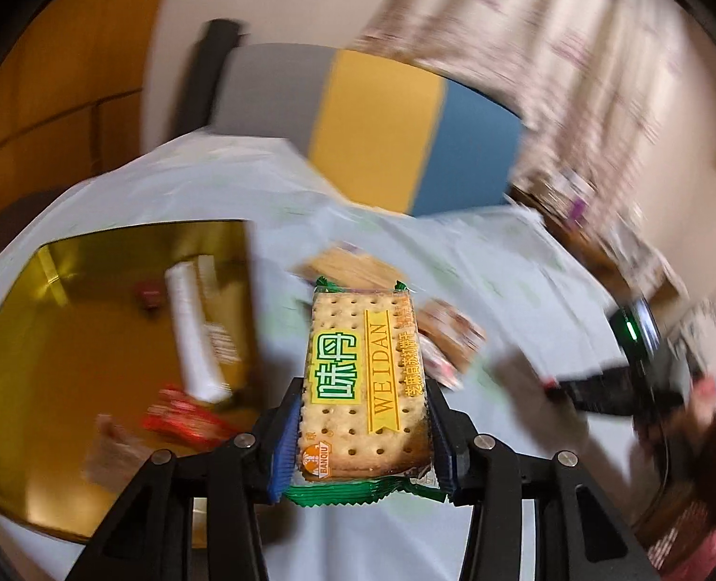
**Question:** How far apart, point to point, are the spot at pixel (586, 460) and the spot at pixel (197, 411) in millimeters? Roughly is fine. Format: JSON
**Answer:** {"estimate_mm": 376}

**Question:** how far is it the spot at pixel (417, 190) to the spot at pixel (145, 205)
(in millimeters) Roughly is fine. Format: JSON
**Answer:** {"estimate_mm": 863}

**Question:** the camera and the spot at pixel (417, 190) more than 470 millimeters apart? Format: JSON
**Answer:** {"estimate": true}

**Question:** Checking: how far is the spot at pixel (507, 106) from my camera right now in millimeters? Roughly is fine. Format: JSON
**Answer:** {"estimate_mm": 869}

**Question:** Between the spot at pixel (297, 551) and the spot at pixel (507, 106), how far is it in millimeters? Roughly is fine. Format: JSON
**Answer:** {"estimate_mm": 1324}

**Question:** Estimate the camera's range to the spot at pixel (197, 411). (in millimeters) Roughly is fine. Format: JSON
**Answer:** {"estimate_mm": 150}

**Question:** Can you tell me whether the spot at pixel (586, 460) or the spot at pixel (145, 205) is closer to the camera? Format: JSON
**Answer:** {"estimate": "spot at pixel (586, 460)"}

